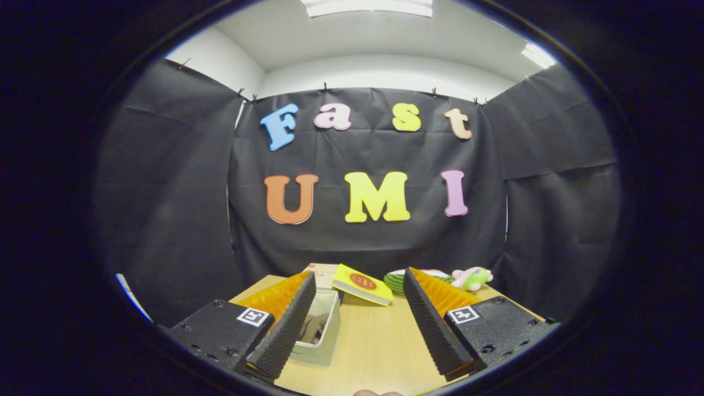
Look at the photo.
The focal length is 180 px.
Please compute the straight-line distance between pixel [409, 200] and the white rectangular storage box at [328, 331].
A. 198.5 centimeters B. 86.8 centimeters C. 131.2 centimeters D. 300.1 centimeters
B.
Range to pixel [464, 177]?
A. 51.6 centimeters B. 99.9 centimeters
B.
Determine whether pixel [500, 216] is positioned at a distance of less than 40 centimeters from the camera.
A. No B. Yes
A.
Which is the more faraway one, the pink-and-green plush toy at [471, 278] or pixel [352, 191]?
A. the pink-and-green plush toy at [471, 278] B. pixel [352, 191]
B.
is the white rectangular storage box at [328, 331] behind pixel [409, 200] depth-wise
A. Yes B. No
B.
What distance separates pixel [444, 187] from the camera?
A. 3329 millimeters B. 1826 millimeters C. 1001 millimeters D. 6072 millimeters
C.
